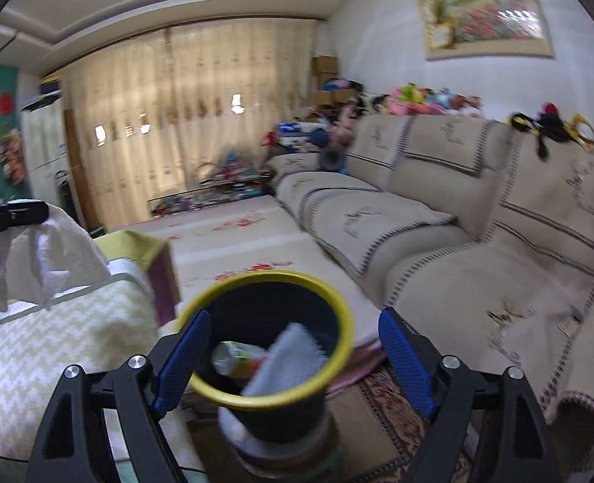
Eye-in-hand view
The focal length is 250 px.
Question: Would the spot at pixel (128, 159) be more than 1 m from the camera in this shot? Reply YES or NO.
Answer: YES

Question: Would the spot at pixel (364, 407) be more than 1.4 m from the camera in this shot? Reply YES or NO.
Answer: NO

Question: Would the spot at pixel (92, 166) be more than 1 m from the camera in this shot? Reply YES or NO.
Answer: YES

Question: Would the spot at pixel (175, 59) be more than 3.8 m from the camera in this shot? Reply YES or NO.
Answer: NO

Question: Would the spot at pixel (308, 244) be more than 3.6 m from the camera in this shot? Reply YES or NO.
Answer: NO

